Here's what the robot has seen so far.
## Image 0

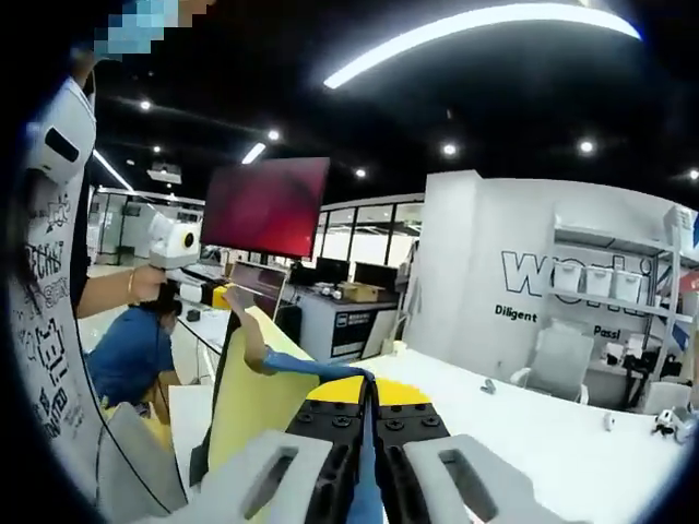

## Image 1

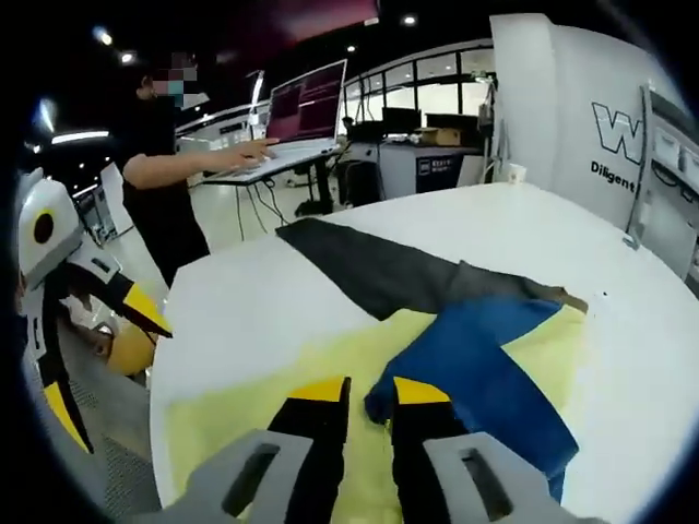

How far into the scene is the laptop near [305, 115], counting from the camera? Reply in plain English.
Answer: From the viewpoint of this photo, the laptop near [305, 115] is 53 cm away.
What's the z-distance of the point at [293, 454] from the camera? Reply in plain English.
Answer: From where the picture was taken, the point at [293, 454] is about 5 cm away.
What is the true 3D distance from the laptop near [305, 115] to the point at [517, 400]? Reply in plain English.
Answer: The distance from the laptop near [305, 115] to the point at [517, 400] is 73 cm.
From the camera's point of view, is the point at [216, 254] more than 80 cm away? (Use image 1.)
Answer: no
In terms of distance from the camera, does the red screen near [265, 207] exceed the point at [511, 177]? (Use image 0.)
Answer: no
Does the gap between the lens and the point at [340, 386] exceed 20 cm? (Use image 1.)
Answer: no
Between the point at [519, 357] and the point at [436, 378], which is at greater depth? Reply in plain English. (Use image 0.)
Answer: Ranking the point at [519, 357] and the point at [436, 378] by depth, the farther comes out as the point at [519, 357].
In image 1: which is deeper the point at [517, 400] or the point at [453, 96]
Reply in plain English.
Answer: From the camera's viewpoint, the farther of the point at [517, 400] and the point at [453, 96] is the point at [453, 96].
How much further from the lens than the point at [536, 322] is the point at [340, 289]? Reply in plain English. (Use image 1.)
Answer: The offset in depth of the point at [340, 289] relative to the point at [536, 322] is 9 cm.
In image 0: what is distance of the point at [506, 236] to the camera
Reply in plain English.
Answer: Seen from the camera, the point at [506, 236] lies at a depth of 244 cm.
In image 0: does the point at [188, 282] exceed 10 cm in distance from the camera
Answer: yes
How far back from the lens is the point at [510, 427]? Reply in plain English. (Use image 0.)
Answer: The point at [510, 427] appears at a camera distance of 52 cm.
